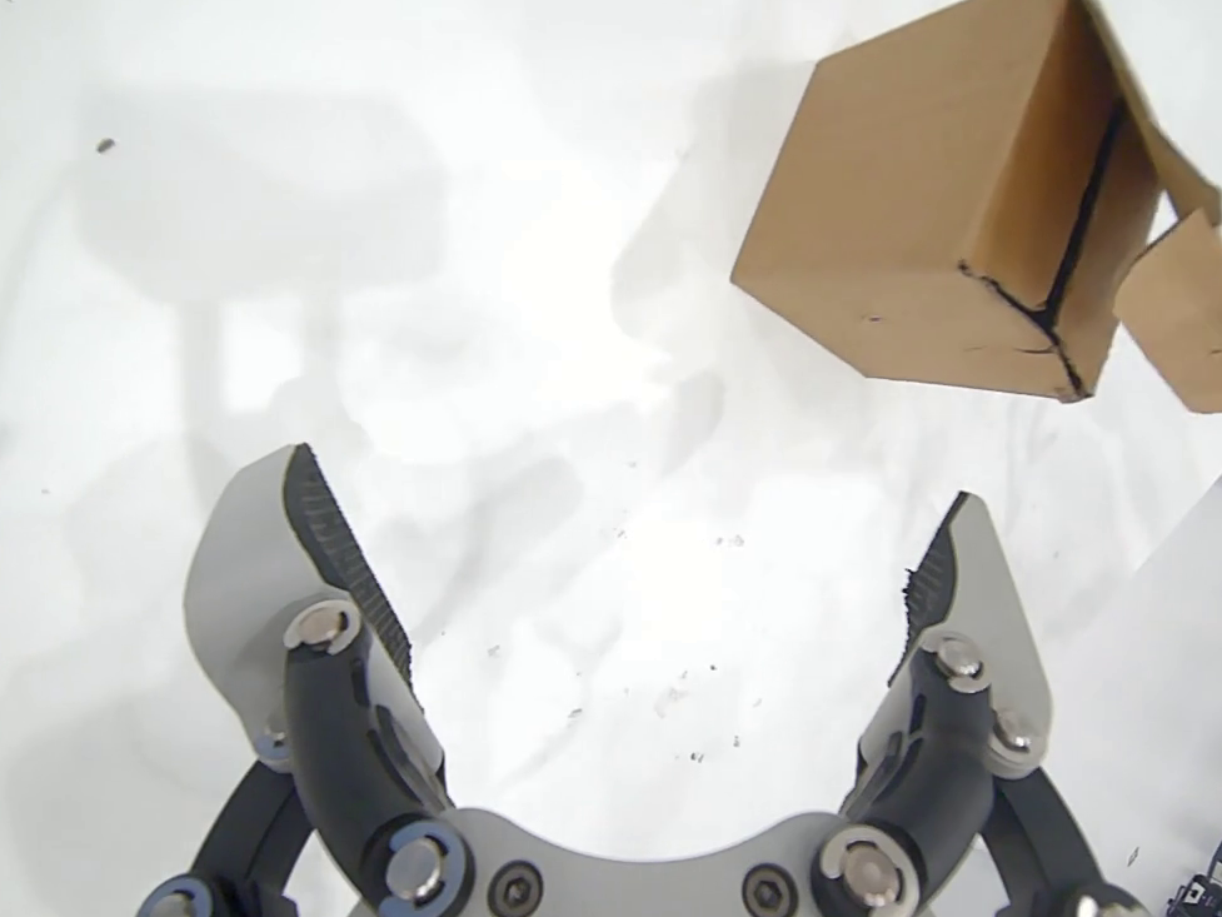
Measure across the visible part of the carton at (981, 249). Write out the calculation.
Physical size: about 11.4 cm
Endpoints: (894, 30), (1040, 397)
Size in the image = sqrt((1040 - 894)^2 + (397 - 30)^2) = 395 px
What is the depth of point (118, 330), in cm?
11.9
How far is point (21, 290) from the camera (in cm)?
10.9
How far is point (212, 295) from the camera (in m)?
0.126
